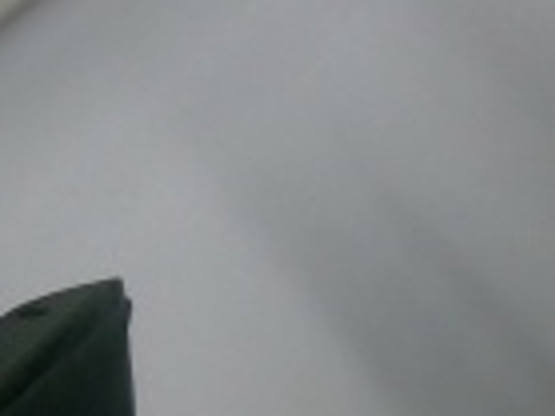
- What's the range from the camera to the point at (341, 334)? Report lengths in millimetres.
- About 199 mm.
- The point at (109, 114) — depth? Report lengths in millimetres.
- About 230 mm.
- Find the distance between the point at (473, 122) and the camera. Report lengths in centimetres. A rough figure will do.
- About 21 cm.
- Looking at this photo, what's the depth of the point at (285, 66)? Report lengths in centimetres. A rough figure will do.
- About 22 cm.
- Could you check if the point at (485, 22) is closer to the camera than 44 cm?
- Yes.
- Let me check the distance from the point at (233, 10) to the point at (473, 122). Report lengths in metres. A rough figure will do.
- About 0.07 m.
